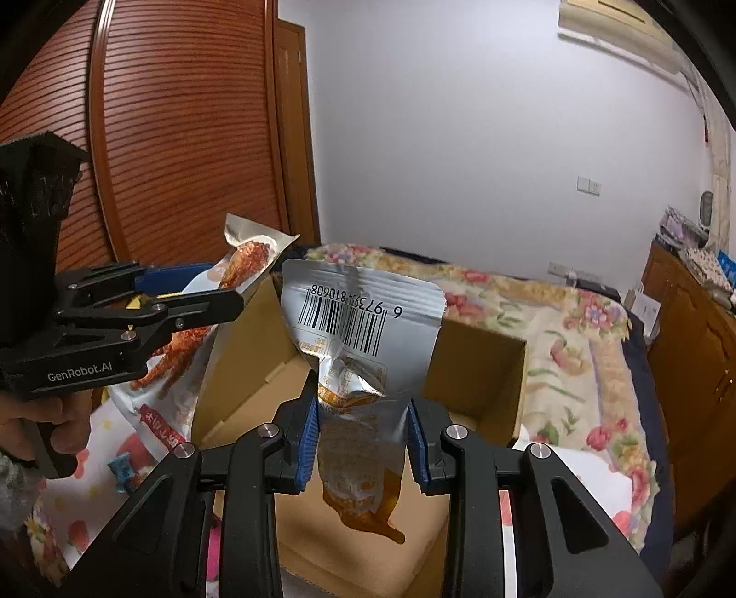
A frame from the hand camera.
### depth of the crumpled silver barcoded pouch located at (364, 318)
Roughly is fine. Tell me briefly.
I'd say 10 cm.

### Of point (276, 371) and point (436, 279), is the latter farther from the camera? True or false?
True.

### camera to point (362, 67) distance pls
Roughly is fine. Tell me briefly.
I'd say 143 cm.

